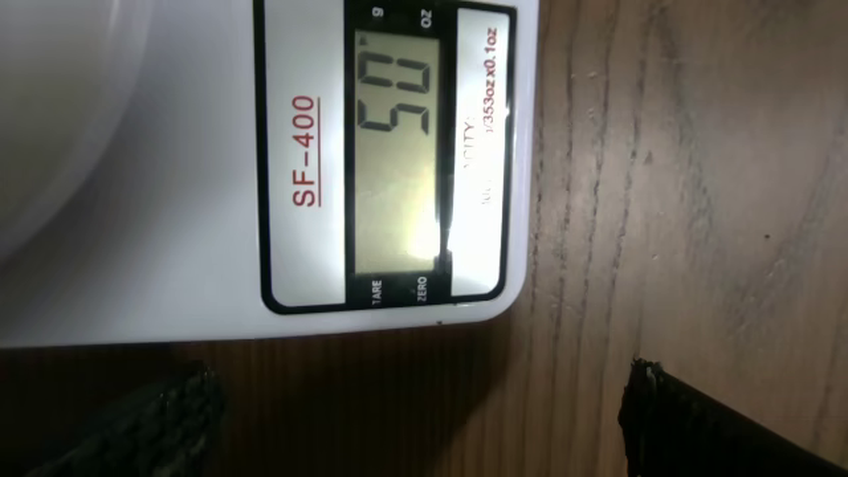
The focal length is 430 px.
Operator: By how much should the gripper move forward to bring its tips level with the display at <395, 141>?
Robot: Around 2.3 cm forward.
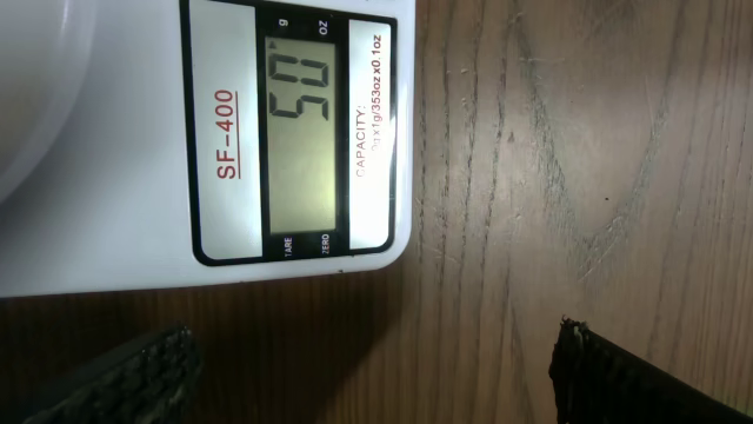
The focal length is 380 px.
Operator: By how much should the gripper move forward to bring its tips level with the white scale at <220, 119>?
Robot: Around 2.7 cm forward.
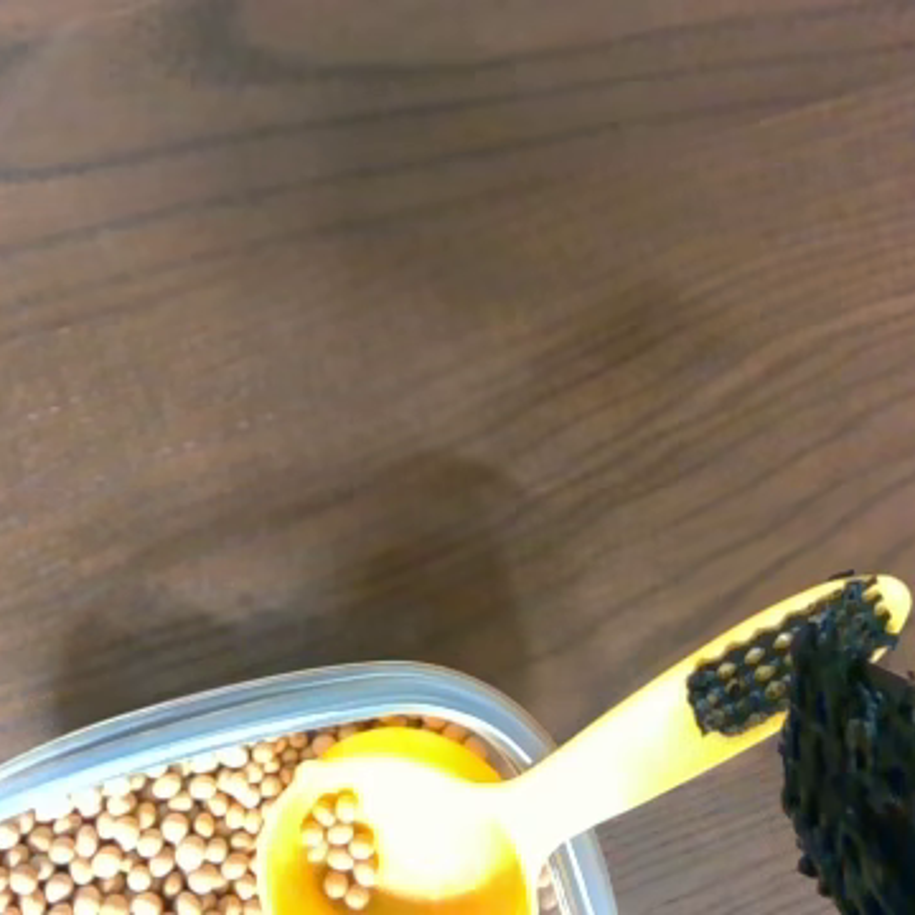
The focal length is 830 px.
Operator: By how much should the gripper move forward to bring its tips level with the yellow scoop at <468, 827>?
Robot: Around 5.7 cm forward.
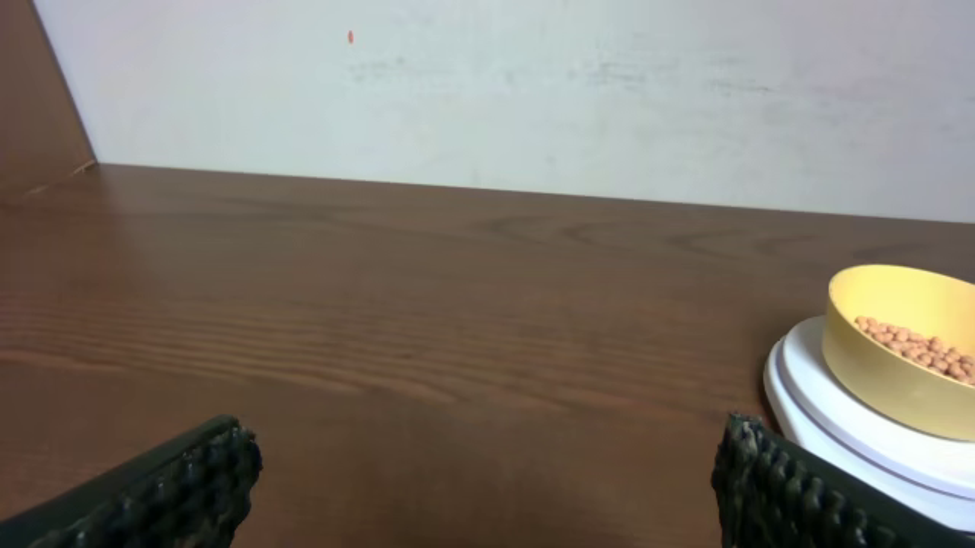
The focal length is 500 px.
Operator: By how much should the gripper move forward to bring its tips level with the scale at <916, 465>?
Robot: Around 11.4 cm forward.
